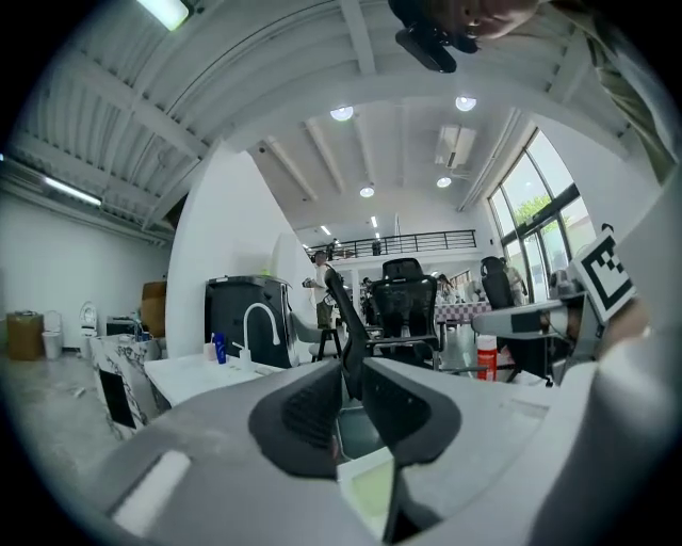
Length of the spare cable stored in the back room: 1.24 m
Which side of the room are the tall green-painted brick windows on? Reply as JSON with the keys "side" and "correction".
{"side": "right", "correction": "The tall windows have dark frames and are set in a white wall, not green-painted brick."}
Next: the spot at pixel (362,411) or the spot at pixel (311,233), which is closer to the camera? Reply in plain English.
When the spot at pixel (362,411) and the spot at pixel (311,233) are compared by distance to the camera, the closer is the spot at pixel (362,411).
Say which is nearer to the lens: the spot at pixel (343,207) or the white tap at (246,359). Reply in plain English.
For the spot at pixel (343,207) versus the white tap at (246,359), closer to the camera is the white tap at (246,359).
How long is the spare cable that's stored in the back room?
1.24 m
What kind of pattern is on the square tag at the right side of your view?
Black and white blocky marker
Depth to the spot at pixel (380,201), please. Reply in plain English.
Seen from the camera, the spot at pixel (380,201) lies at a depth of 6.39 m.
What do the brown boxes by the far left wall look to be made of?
Cardboard
